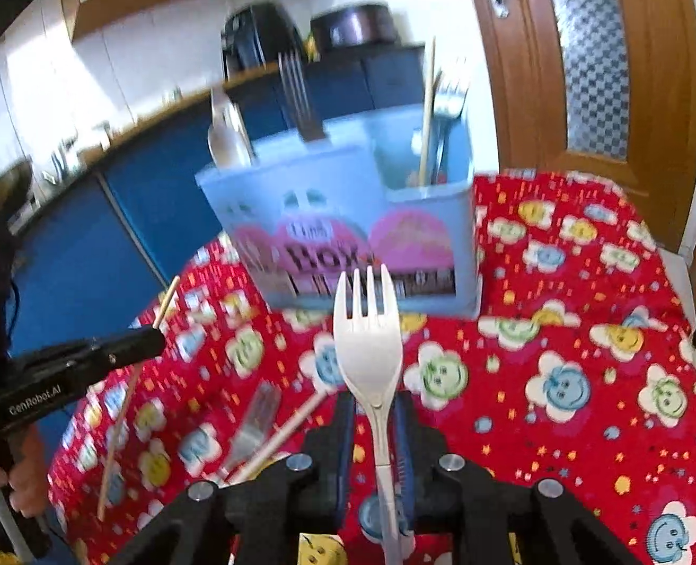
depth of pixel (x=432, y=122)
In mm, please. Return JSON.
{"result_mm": 191}
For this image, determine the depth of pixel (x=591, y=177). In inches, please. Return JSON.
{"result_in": 12.2}
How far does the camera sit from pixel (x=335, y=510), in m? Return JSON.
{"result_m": 0.061}
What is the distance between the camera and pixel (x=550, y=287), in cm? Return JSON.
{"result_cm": 21.9}
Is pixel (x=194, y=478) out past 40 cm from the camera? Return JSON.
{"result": false}
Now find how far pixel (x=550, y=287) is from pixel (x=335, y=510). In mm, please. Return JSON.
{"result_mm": 231}
